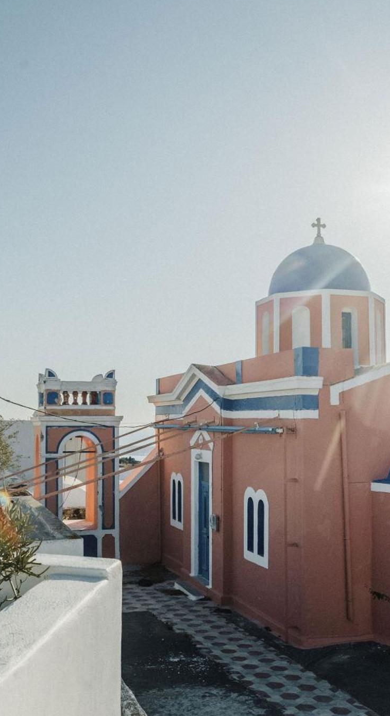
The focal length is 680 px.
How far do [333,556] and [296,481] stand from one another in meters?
1.51

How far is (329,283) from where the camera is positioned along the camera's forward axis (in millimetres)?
17045

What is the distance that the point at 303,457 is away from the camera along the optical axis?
12122 mm

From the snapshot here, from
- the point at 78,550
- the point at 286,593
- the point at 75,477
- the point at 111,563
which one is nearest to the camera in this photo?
the point at 111,563

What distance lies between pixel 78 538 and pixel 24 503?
344 cm

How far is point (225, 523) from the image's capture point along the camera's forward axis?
14760 millimetres

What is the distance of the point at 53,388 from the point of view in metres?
18.2

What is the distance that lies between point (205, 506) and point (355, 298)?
6396 mm

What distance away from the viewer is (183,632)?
12.9m

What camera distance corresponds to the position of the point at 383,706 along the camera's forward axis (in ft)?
30.6

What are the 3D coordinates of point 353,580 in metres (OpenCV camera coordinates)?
(2.87, 4.05, 12.03)

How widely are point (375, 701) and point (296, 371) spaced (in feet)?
18.5

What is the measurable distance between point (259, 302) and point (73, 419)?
5.79 metres

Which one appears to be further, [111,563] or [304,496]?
[304,496]

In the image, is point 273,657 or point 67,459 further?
point 67,459

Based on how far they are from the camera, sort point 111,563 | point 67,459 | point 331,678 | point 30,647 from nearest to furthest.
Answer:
point 30,647 → point 111,563 → point 331,678 → point 67,459

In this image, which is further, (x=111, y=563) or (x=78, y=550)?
(x=78, y=550)

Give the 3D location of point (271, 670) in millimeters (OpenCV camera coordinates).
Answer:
(1245, 5111, 10819)

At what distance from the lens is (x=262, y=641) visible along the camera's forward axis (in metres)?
12.3

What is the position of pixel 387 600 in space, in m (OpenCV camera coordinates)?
(3.18, 4.01, 10.91)

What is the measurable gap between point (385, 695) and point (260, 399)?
19.3 feet

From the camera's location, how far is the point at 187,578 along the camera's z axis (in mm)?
16904

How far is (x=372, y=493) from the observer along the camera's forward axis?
12353 mm
